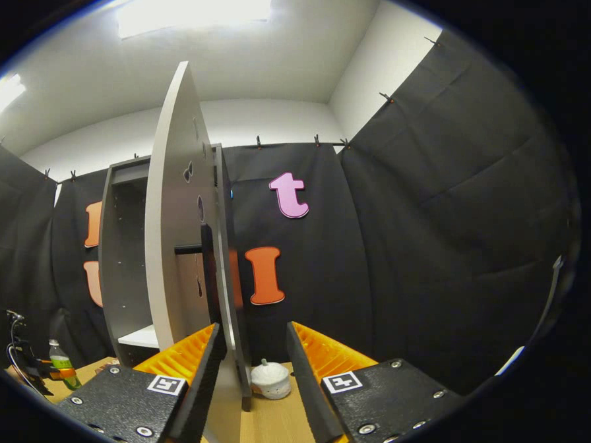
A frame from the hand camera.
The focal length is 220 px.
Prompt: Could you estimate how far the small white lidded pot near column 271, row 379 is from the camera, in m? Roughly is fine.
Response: 0.44 m

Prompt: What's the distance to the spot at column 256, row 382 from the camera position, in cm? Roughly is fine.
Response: 43 cm

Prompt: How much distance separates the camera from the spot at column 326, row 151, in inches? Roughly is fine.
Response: 50 in

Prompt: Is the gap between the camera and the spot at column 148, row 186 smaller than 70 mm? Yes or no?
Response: no

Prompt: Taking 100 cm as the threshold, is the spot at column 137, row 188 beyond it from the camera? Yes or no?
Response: no

